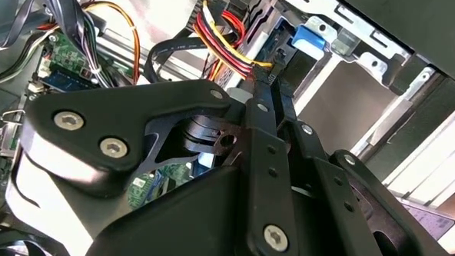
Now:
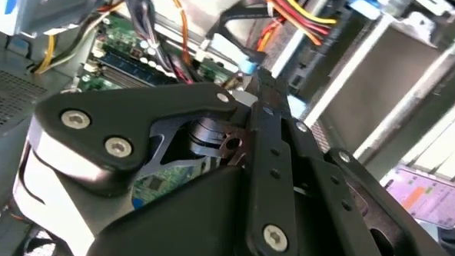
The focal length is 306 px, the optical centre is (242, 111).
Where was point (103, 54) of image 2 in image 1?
[48, 74]
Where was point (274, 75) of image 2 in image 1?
hidden
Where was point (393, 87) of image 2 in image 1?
[352, 123]
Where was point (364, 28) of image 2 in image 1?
[312, 66]
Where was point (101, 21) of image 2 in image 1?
[47, 39]
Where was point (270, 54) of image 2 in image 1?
hidden
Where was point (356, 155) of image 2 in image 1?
hidden
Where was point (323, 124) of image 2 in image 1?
hidden
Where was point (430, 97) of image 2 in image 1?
[382, 145]
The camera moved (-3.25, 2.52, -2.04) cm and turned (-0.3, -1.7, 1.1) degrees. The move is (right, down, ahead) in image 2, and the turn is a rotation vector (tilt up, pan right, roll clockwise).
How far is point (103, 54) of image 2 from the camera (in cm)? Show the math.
Same point in image 1: (48, 74)
Lens distortion: small
Without the rotation = (48, 74) rotated by (0.3, 1.7, -1.1) degrees = (60, 77)
Shift in x = 60 − 103 = -43 px
Pixels from centre = 60 − 242 = -182 px
Depth = (focal length × move right − pixels from centre × move ahead) / shift = (306 × (-3.25) − (-182) × (-2.04)) / (-43) = (-994.5 − 371.28) / (-43) = -1365.78 / (-43) = 31.8 cm
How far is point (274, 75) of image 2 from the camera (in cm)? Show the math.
Same point in image 1: hidden, so can't triangulate
Depth by eye ≈ 20.4 cm
